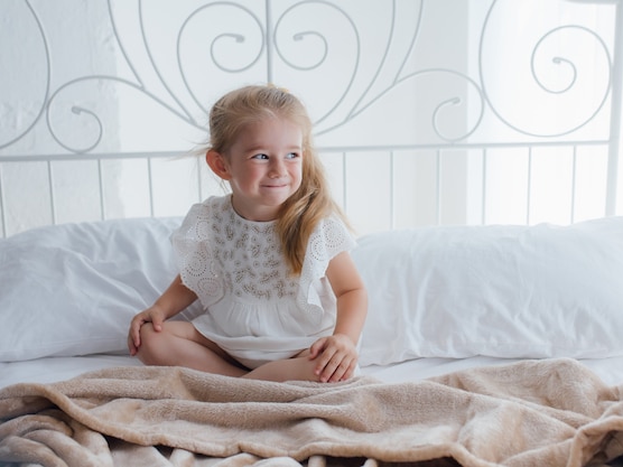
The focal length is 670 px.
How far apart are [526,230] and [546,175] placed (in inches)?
37.6

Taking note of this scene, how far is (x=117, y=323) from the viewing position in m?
1.28

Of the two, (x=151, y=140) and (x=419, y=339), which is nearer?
(x=419, y=339)

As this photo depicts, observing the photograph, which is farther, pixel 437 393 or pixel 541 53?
pixel 541 53

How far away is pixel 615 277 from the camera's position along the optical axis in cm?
132

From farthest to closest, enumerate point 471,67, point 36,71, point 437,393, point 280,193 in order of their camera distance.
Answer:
point 471,67
point 36,71
point 280,193
point 437,393

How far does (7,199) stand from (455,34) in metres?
1.61

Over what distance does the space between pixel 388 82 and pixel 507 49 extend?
44 centimetres

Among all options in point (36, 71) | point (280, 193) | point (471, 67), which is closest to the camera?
point (280, 193)

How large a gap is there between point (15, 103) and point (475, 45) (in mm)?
1538

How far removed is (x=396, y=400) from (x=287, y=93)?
21.8 inches

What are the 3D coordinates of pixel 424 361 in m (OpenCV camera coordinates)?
(0.21, 0.24, 1.25)

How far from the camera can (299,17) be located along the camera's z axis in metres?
2.36

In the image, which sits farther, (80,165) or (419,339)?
(80,165)

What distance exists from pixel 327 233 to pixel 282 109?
230 mm

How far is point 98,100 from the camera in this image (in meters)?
2.05

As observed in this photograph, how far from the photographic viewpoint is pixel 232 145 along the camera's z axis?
3.73 feet

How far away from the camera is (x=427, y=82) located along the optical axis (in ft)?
8.27

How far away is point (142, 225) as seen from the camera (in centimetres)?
152

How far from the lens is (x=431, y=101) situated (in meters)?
2.52

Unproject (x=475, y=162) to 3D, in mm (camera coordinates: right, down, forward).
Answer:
(603, -259, 2480)

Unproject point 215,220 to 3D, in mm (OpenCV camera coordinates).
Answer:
(-182, -26, 1280)

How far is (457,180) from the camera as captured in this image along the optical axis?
2530mm
